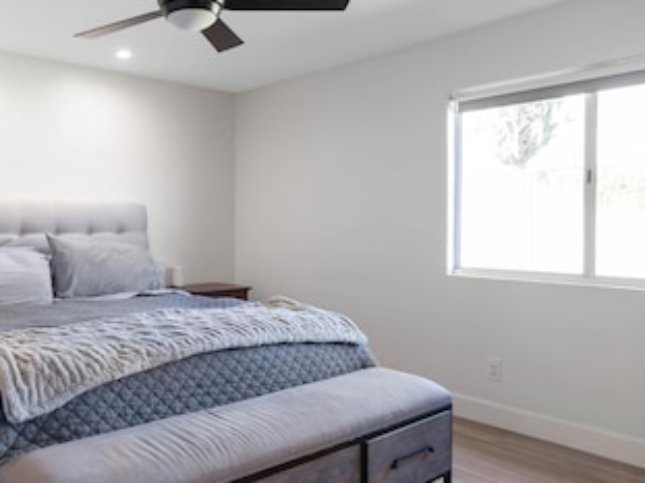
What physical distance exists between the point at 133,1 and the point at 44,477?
2428 mm

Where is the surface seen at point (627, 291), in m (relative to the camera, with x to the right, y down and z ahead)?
(1.47, 0.25, 3.34)

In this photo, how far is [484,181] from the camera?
3.97m

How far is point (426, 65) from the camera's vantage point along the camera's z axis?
13.0ft

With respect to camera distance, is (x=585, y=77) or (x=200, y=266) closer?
(x=585, y=77)

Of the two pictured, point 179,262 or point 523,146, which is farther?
point 179,262

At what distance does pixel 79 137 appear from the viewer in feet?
12.9

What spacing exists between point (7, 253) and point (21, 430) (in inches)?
76.4

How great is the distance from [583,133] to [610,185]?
0.32 meters

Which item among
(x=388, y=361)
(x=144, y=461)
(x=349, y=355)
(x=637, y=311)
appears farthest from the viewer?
(x=388, y=361)

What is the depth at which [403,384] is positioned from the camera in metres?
2.49

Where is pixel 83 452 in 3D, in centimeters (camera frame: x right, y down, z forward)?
(-65, 58, 147)

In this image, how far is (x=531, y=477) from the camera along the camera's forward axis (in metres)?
3.04

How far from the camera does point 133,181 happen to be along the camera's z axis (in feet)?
14.1

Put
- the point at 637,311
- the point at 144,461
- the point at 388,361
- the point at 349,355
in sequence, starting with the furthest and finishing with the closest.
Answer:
the point at 388,361 → the point at 637,311 → the point at 349,355 → the point at 144,461

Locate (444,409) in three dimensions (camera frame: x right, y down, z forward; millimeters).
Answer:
(471, 698, 2578)

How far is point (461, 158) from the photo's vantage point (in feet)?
13.2

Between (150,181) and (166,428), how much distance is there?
10.1ft

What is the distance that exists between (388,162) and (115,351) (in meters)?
2.74

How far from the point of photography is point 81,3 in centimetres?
281

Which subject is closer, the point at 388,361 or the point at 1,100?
the point at 1,100

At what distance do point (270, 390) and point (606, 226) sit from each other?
2208mm

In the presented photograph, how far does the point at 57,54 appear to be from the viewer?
362 centimetres
